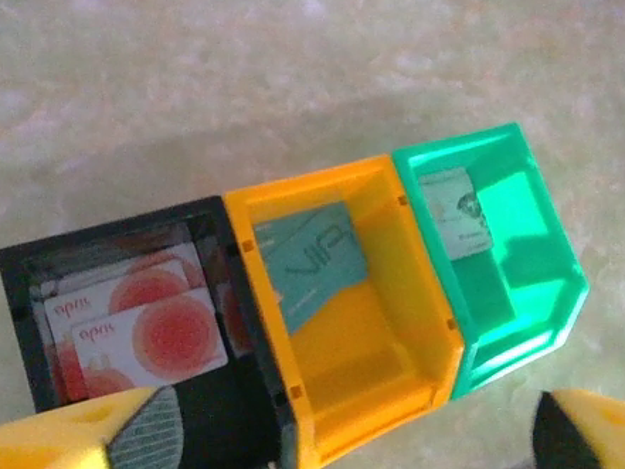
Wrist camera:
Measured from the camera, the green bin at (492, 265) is 47.3cm away.
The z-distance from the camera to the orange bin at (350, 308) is 42.3cm.
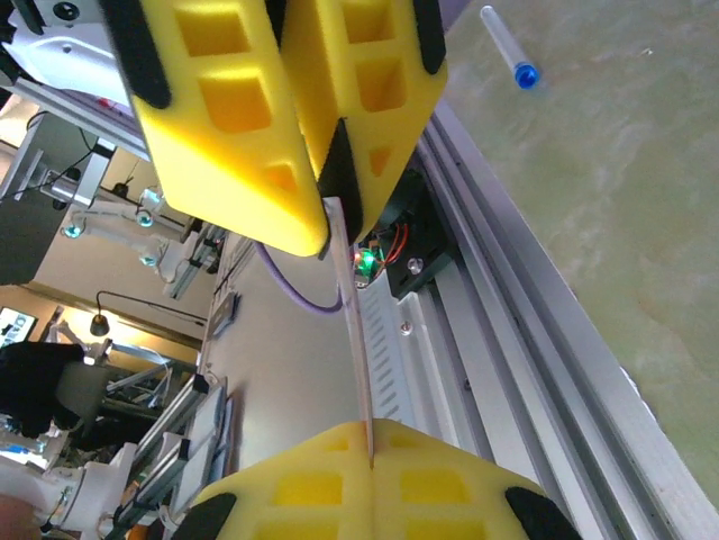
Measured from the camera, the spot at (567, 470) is 20.2cm away.
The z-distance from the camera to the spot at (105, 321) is 305.1cm.
